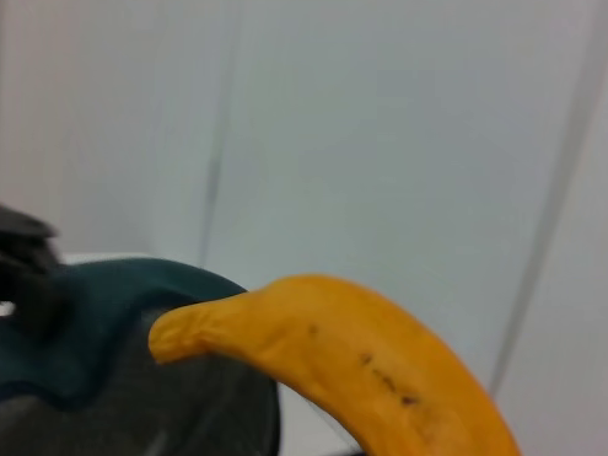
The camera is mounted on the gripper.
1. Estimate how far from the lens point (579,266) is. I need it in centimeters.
around 42.4 centimeters
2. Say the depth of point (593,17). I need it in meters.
around 0.400 meters
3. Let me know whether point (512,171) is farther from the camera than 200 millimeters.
yep
